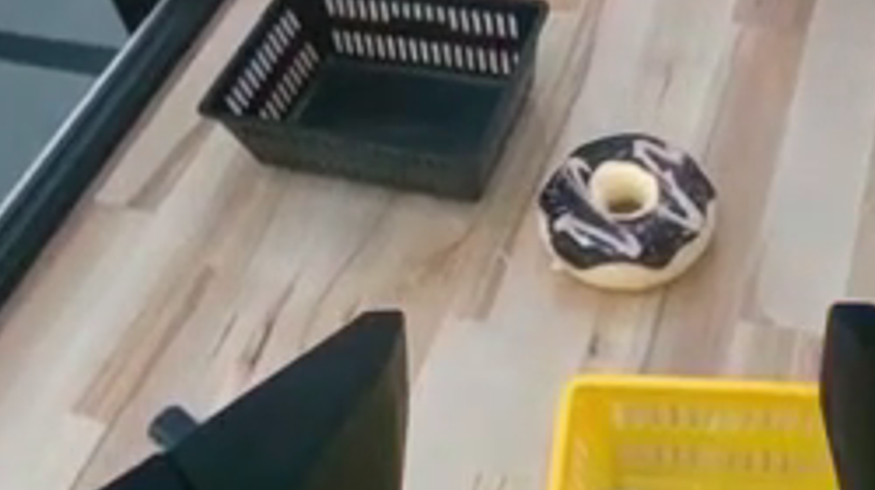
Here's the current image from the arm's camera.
Which of the two, the yellow basket at (708, 446) or the chocolate donut, is further from the camera? The chocolate donut
For my lab report, what is the width of the chocolate donut? (in inches) A rough figure will do. 3 in
I'm wondering how far the yellow basket at (708, 446) is from the chocolate donut at (631, 194). (in inches) A rough figure will do. 5 in
